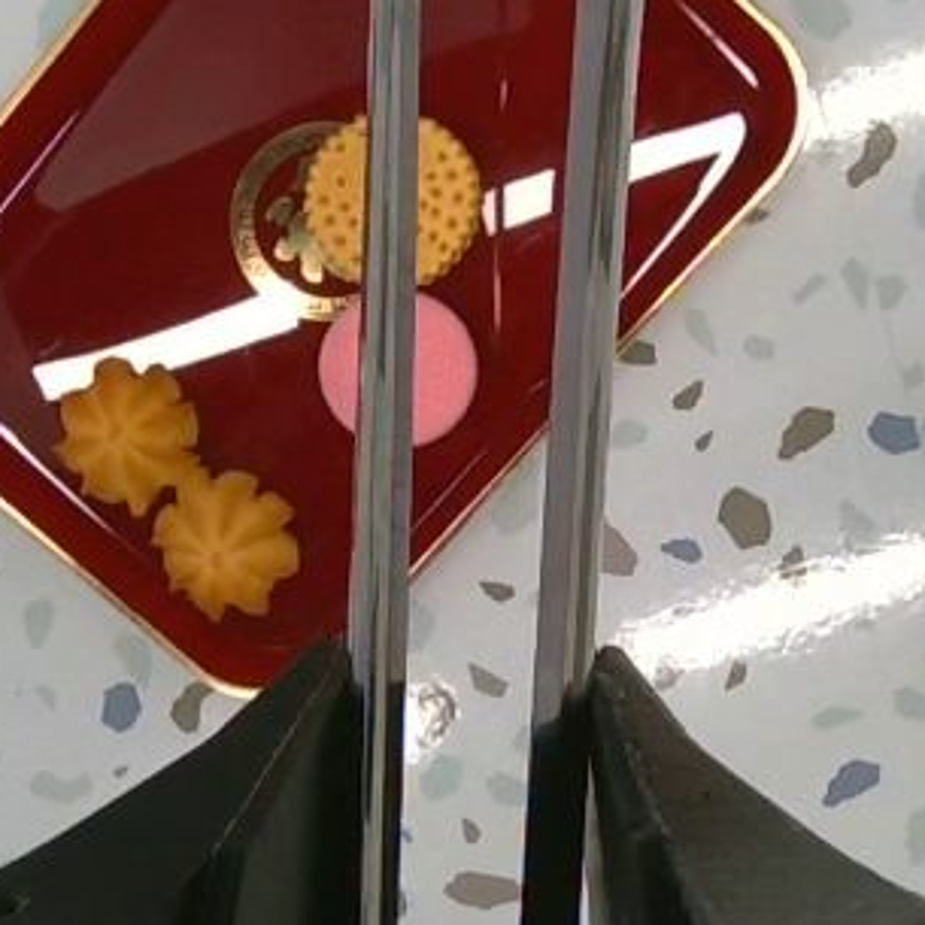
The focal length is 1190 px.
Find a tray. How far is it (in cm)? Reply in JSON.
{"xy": [113, 219], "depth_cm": 33.7}
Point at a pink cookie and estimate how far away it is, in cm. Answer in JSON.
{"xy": [444, 350], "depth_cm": 33.3}
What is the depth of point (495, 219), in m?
0.334
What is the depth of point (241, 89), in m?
0.331
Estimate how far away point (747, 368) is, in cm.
34.2
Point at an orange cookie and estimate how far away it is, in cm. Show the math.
Pixel: (128, 441)
Endpoints: (77, 471), (180, 391)
Span in the image = √((180 - 77)² + (471 - 391)²) = 130 px
True span ≈ 3.7 cm
Distance = focal length · true span / span in the image = 1190 · 3.7 / 130 = 33.9 cm
